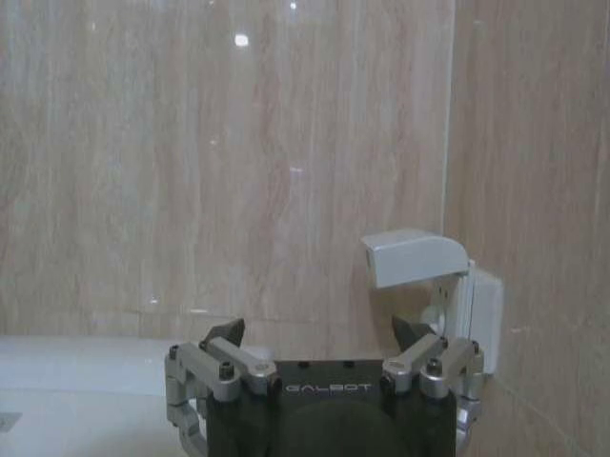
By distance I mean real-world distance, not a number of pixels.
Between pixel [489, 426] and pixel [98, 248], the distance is 55 centimeters.
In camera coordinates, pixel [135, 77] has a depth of 45 centimeters.
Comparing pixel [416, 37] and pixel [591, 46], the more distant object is pixel [416, 37].
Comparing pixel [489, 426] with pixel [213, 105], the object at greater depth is pixel [213, 105].
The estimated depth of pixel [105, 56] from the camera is 45 centimeters.
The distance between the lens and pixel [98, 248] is 46 centimeters.
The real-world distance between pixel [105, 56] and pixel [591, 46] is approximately 57 centimeters.
